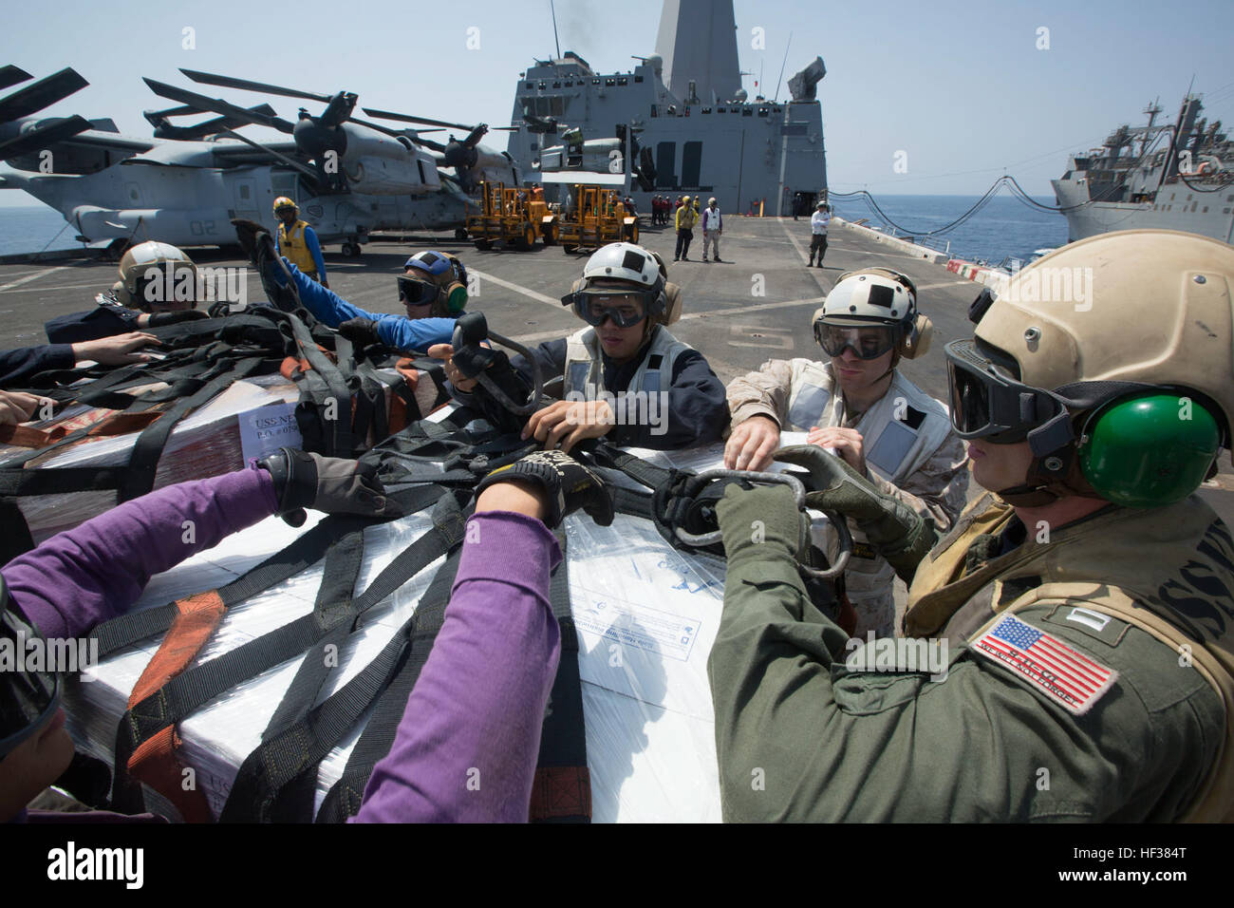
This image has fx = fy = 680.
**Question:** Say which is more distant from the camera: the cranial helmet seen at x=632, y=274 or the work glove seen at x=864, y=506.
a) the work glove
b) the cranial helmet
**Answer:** b) the cranial helmet

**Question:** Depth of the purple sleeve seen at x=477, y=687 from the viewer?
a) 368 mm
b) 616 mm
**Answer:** b) 616 mm

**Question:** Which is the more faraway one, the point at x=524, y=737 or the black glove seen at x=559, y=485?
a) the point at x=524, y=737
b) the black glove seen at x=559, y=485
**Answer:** b) the black glove seen at x=559, y=485

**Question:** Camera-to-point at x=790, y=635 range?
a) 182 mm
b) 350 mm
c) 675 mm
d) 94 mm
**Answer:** c) 675 mm

